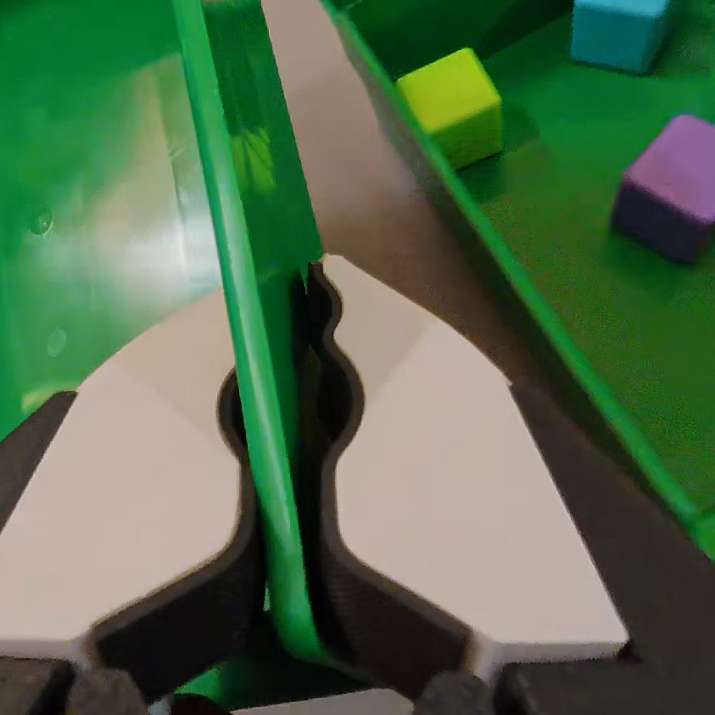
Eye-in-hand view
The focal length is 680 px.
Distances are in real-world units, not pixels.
est. distance the spot at column 40, row 214 to the spot at column 53, row 164: 2 cm.
the spot at column 10, row 561 vs the spot at column 40, row 214 nearer: The spot at column 10, row 561.
closer: the spot at column 93, row 321 or the spot at column 615, row 570: The spot at column 615, row 570.
the spot at column 323, row 615 vs the spot at column 53, row 164 farther: The spot at column 53, row 164.
